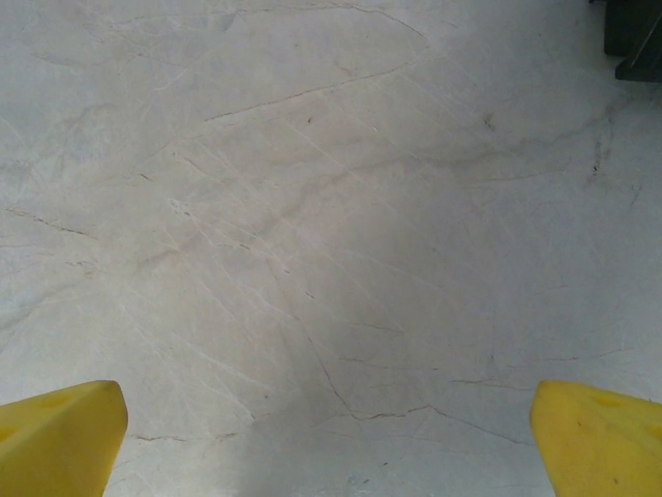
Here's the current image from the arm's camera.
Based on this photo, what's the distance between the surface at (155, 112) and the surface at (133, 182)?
approx. 3.7 centimetres
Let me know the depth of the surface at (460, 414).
approx. 19.1 centimetres
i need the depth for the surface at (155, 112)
approx. 20.0 centimetres
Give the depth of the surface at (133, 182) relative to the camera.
approx. 19.7 centimetres
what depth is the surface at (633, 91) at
approx. 20.4 centimetres
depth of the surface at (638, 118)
approx. 20.3 centimetres
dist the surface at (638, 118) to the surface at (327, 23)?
approx. 16.5 centimetres
